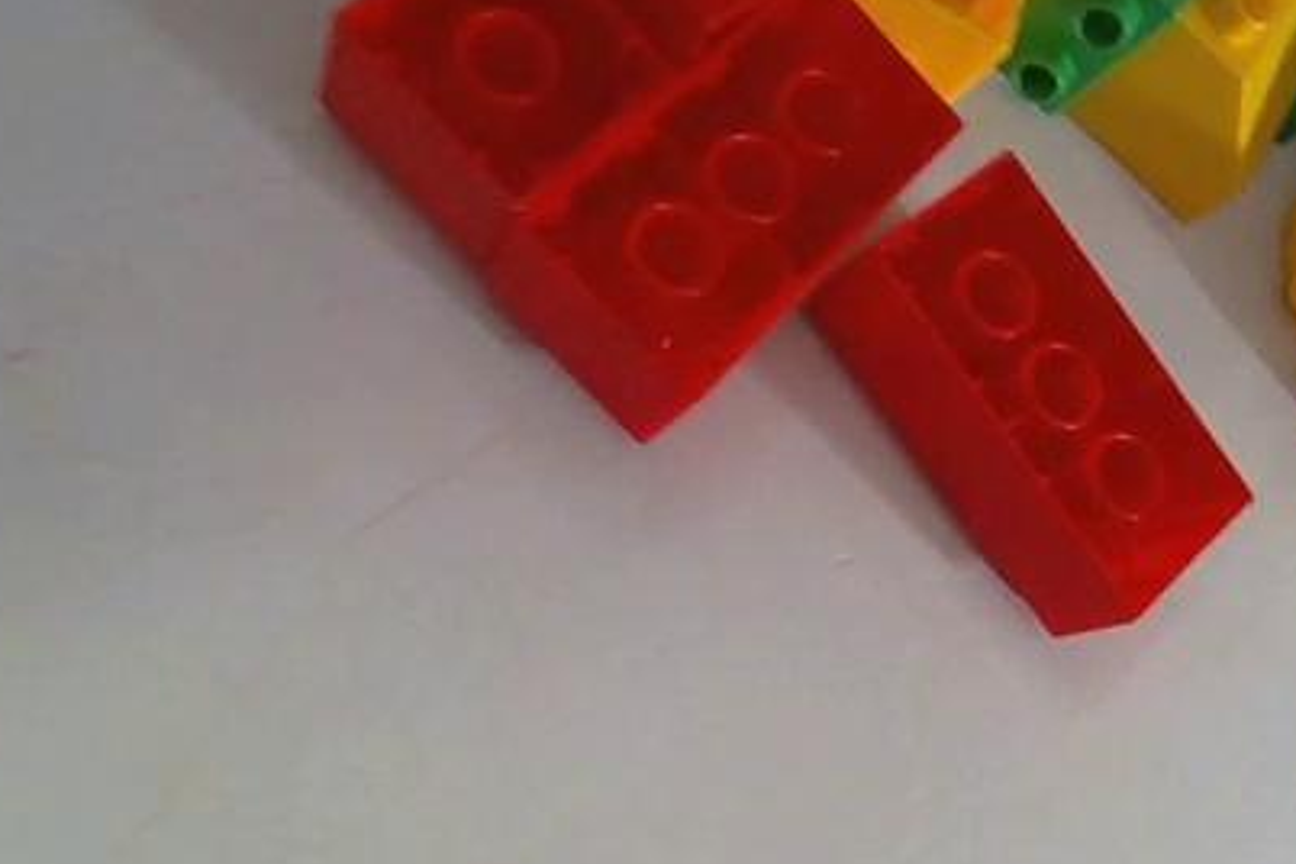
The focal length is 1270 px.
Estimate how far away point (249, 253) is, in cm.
16.3
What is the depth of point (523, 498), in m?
0.170
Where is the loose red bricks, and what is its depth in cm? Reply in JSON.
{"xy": [707, 204], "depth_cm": 16.3}
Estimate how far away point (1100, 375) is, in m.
0.184
